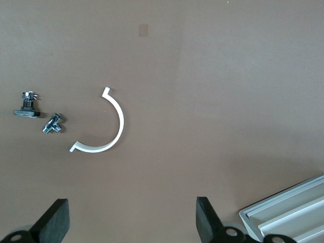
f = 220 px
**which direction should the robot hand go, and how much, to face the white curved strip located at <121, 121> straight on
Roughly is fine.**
Left: 6 centimetres, up: 3 centimetres.

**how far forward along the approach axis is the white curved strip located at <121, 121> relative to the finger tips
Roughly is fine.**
41 centimetres.

